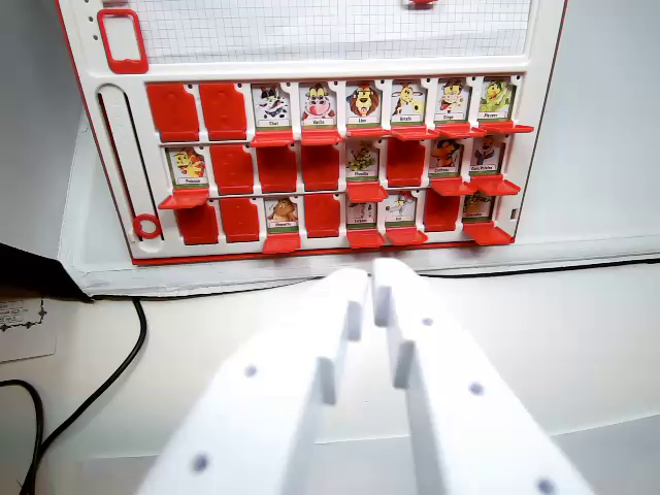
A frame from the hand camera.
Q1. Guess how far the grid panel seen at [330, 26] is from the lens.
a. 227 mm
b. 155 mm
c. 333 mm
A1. a

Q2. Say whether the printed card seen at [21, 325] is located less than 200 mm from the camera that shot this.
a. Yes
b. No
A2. b

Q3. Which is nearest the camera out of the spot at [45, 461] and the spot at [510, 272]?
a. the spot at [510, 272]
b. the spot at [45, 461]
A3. b

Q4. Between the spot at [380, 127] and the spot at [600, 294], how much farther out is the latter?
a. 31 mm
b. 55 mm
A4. b

